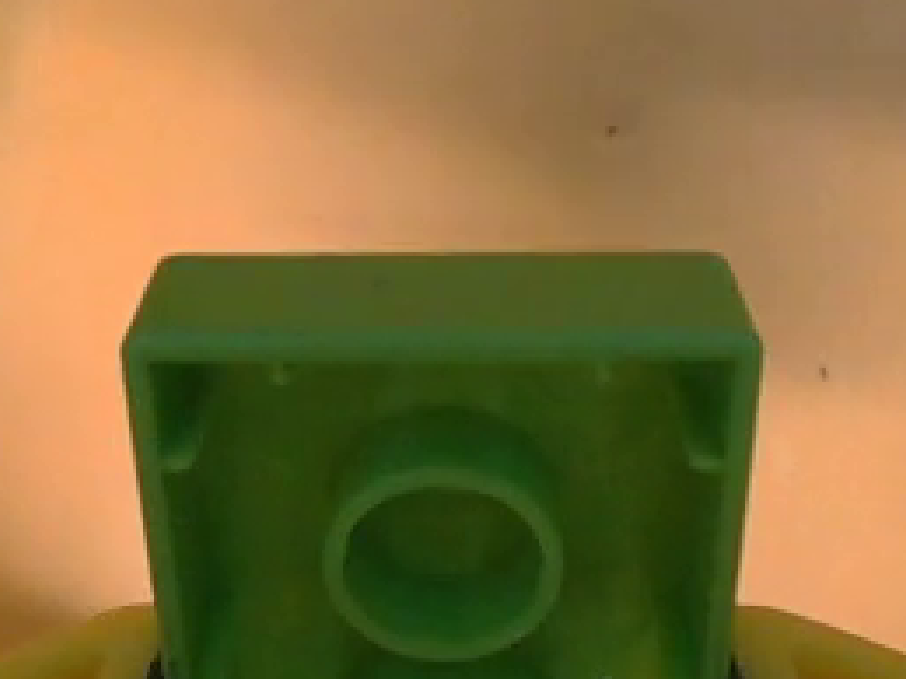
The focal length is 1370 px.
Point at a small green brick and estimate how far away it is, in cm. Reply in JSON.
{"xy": [442, 481], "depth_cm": 7.3}
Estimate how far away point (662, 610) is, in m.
0.080
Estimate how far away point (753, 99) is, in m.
0.141
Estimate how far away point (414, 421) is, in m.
0.075
